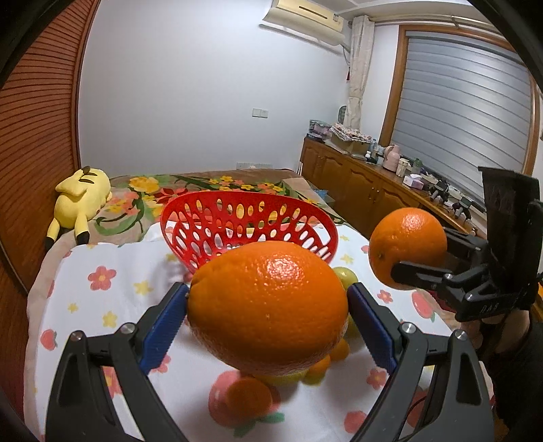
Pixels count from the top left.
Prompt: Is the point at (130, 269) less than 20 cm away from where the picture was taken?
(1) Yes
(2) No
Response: 2

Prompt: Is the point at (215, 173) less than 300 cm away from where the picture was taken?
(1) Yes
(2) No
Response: 1

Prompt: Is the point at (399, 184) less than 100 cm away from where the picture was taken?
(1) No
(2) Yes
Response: 1

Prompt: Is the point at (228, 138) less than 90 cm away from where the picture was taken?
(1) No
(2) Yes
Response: 1

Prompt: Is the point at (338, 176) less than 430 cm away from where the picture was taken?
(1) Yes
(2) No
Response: 1

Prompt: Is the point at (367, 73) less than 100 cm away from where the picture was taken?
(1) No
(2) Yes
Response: 1

